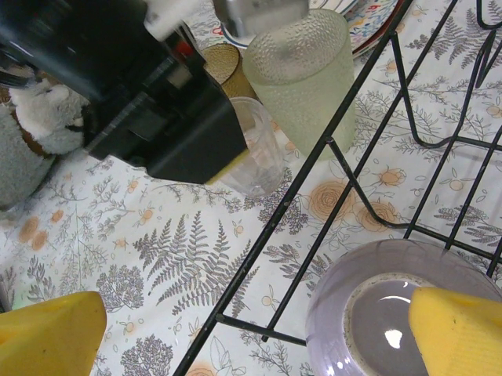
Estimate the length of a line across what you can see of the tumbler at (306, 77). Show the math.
True size ≈ 7.4 cm
Edge pixels: (265, 107), (351, 46)
Apparent size = √((351 - 265)² + (107 - 46)²) = 105 px
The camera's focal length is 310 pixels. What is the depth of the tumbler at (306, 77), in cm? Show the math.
Depth = focal length · true size / apparent size = 310 · 7.4 / 105 = 21.8 cm
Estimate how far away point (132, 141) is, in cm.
14.8
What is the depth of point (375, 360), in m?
0.135
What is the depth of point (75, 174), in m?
0.459
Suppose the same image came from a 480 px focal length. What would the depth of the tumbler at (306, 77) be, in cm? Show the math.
Depth = focal length · true size / apparent size = 480 · 7.4 / 105 = 33.8 cm
